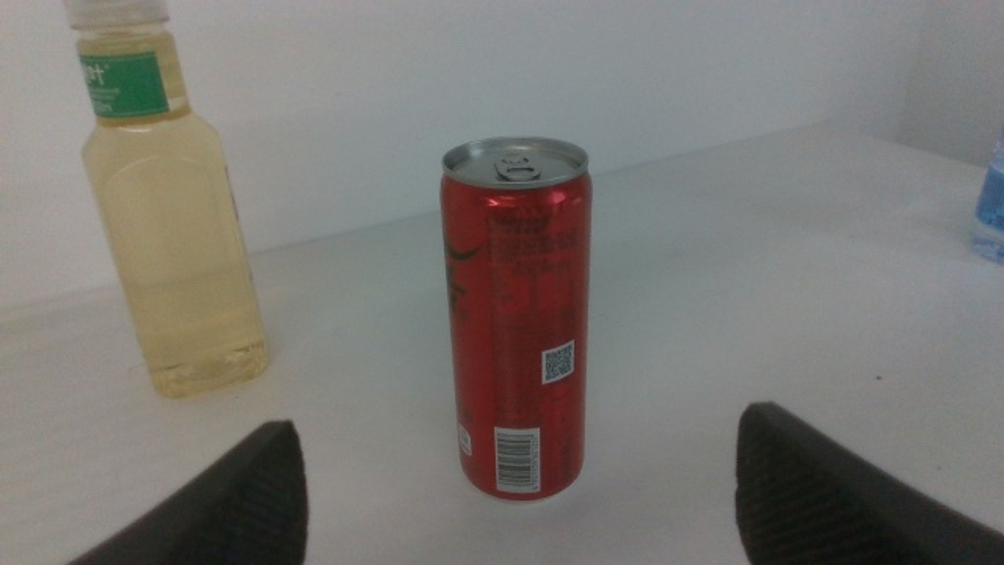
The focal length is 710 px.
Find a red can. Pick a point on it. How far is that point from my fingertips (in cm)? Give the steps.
Where the fingertips would meet: pixel (524, 467), depth: about 11.9 cm
Red can: pixel (518, 187), depth: about 23.7 cm
Ahead = object depth - fingertip depth = 23.7 - 11.9 = 11.8 cm
Right of the fingertips: about 0.2 cm
Down from the fingertips: about -6.3 cm
Distance = sqrt(ahead^2 + right^2 + down^2) = sqrt(11.8^2 + 0.2^2 + (-6.3)^2) = 13.4 cm
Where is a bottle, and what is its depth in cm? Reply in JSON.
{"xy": [154, 165], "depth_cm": 33.3}
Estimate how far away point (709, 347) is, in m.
0.431
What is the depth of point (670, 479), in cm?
33.0
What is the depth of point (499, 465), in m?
0.304
